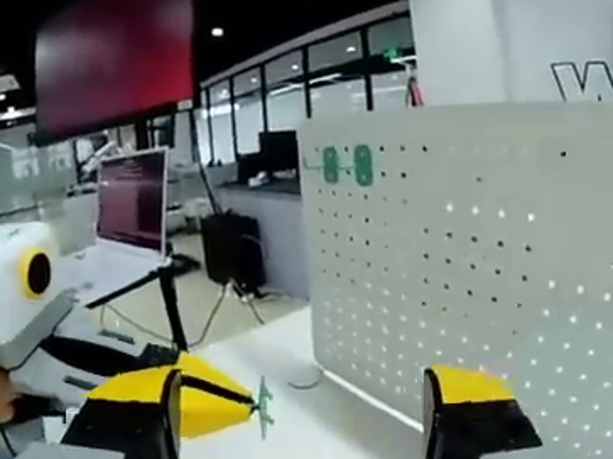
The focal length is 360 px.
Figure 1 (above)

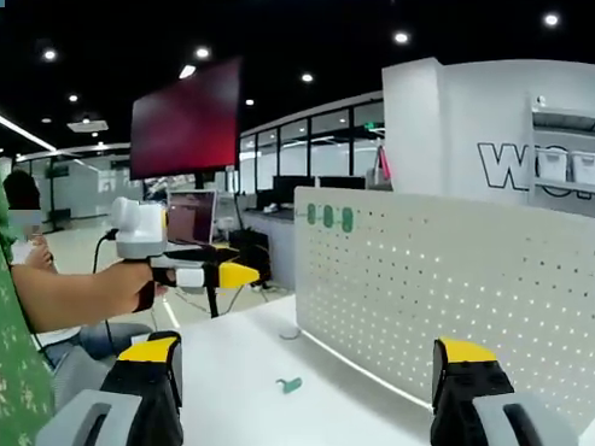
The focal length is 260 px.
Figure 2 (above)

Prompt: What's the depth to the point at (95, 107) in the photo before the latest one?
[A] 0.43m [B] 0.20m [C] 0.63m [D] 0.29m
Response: [C] 0.63m

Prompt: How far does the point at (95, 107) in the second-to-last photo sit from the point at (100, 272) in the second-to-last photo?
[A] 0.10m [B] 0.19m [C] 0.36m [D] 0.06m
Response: [C] 0.36m

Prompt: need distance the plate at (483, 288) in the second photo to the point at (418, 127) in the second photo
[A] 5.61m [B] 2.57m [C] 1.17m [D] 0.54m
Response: [B] 2.57m

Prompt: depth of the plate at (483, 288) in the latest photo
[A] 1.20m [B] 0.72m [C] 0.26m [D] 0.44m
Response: [C] 0.26m

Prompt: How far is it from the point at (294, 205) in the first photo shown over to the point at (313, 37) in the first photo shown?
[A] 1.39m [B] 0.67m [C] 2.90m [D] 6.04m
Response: [C] 2.90m

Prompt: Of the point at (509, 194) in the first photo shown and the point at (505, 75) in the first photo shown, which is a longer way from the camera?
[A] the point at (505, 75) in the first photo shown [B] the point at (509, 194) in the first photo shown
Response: [A] the point at (505, 75) in the first photo shown

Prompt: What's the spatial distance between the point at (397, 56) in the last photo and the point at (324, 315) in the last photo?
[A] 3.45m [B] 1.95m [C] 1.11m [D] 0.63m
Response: [A] 3.45m

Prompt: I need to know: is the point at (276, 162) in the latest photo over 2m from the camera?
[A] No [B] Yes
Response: [B] Yes

